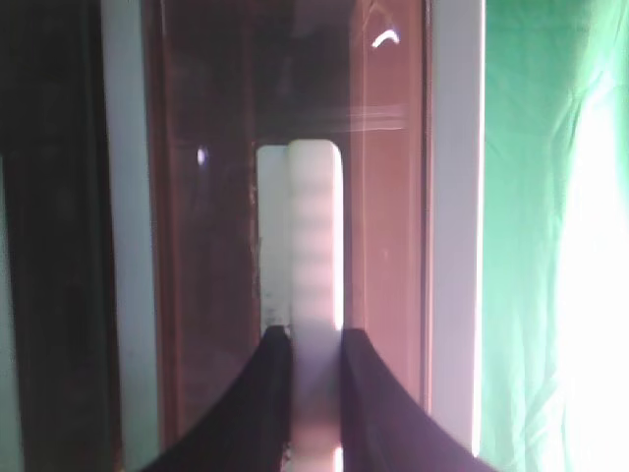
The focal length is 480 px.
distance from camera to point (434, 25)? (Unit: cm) 13.0 centimetres.
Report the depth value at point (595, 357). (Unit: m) 0.387 metres.
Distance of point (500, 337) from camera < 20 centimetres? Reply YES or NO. NO.
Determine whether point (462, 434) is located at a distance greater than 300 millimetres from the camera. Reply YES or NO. NO.
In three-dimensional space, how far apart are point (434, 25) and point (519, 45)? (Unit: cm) 25.4 centimetres.
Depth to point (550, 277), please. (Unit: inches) 14.6 inches.
